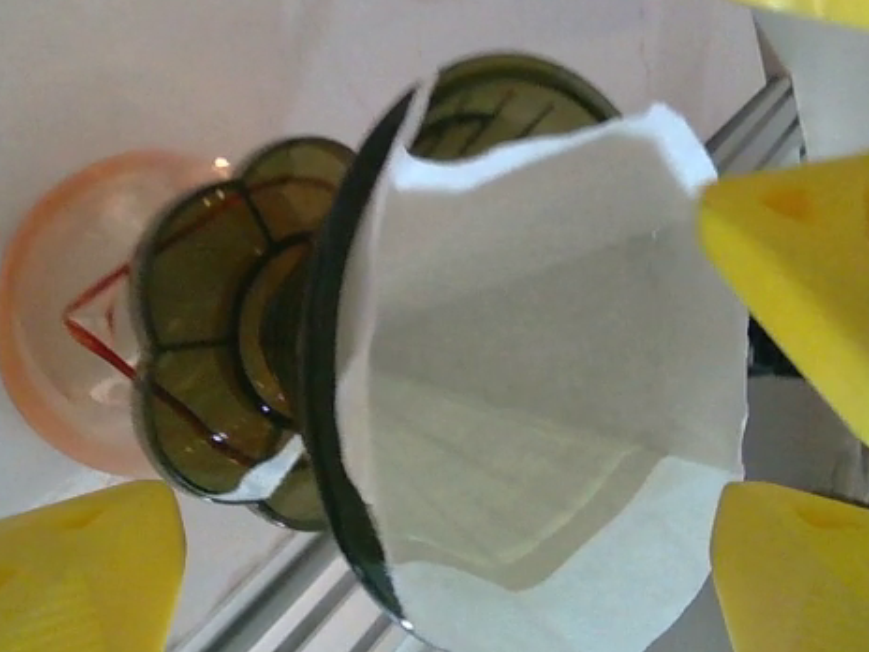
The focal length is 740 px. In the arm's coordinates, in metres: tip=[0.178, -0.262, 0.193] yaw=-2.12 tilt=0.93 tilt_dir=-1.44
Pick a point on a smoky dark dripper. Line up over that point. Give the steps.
Smoky dark dripper: pixel (240, 340)
Spot straight below the gripper: (377, 499)
Gap right in the image ~ 0.022 m (as if seen from straight overhead; perspective puts the point's pixel left of the landing spot)
Gap up in the image ~ 0.020 m
Image right, in the arm's axes = (cos(yaw), sin(yaw)) = (cos(-2.12), sin(-2.12)) = (-0.522, -0.853)
Image up, in the arm's axes = (-sin(yaw), cos(yaw)) = (0.853, -0.522)
Move = gap right * image right + gap up * image up = 0.022 * (-0.522, -0.853) + 0.020 * (0.853, -0.522) = (0.006, -0.029) m
Target = tip + move = (0.178, -0.262) + (0.006, -0.029) = (0.184, -0.291) m
Distance to move = sqrt(0.006**2 + (-0.029)**2) = 0.030 m
Lined up before the move (within 0.02 m)? 0.030 >= 0.02, so no
